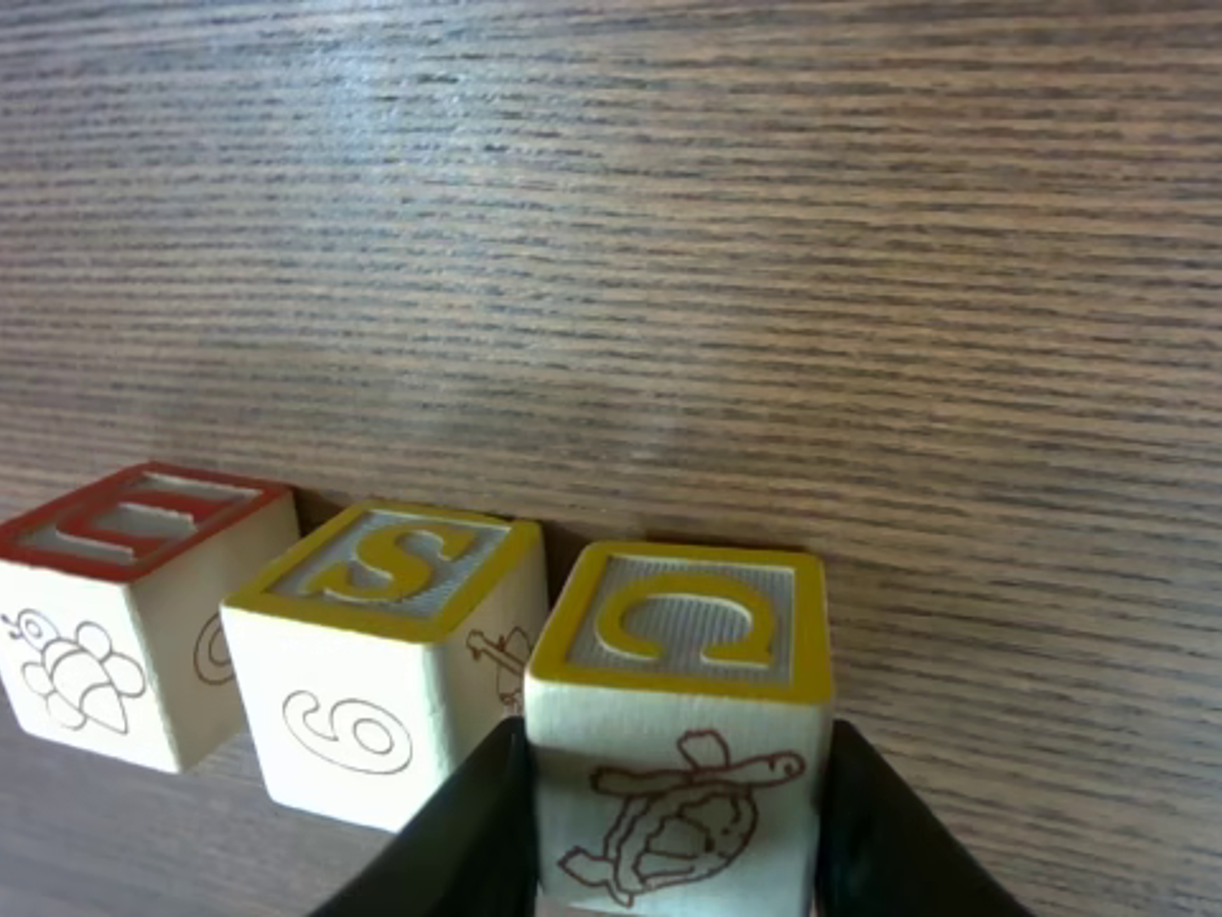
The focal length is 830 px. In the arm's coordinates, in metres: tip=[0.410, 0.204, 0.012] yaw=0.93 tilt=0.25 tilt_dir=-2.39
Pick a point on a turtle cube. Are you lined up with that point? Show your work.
Turtle cube: pixel (678, 699)
Spot straight below the gripper: (677, 759)
Offset right in the picture ≈ 0.003 m
Offset up in the picture ≈ 0.018 m
Picture right, in the arm's axes = (cos(yaw), sin(yaw)) = (cos(0.93), sin(0.93)) = (0.598, 0.802)
Picture up, in the arm's axes = (-sin(yaw), cos(yaw)) = (-0.802, 0.598)
Move = offset right × picture right + offset up × picture up = 0.003 × (0.598, 0.802) + 0.018 × (-0.802, 0.598) = (-0.013, 0.013) m
New position = tip + move = (0.410, 0.204) + (-0.013, 0.013) = (0.397, 0.217) m
Distance to move = √((-0.013)² + 0.013²) = 0.018 m
Lined up (within 0.02 m)? 0.018 < 0.02, so yes
